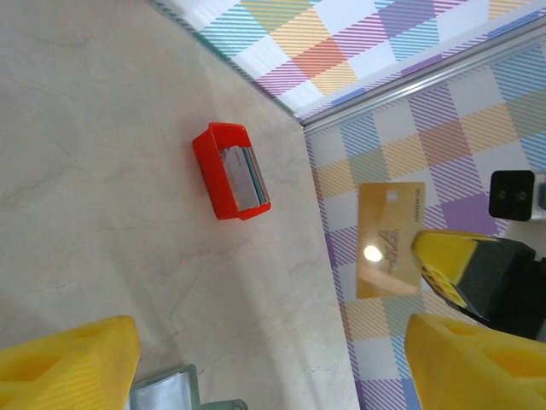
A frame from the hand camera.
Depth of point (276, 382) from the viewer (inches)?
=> Roughly 18.2 inches from the viewpoint.
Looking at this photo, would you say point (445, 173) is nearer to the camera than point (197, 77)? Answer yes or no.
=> No
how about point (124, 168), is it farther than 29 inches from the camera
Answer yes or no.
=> No
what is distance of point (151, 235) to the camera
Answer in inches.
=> Estimated at 13.6 inches.
